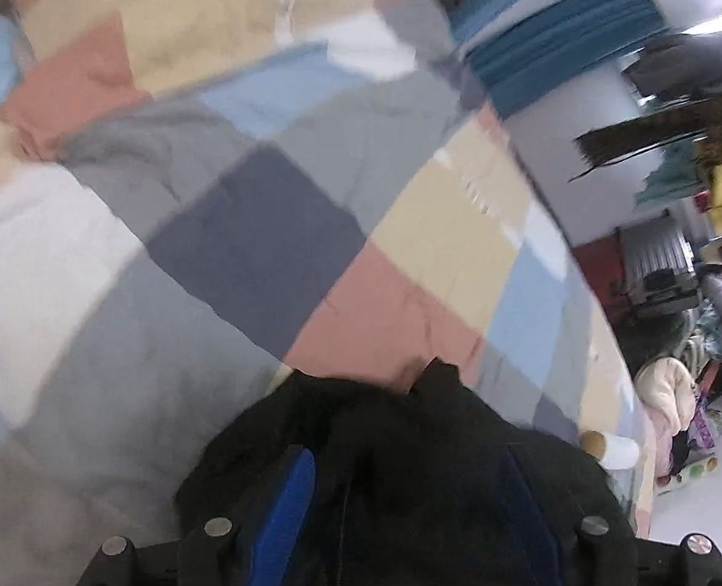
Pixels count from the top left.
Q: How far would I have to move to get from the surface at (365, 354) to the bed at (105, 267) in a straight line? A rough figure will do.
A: 26 cm.
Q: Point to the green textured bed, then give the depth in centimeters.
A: The camera can't see the green textured bed from here.
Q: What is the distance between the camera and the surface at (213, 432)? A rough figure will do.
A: 27 cm.
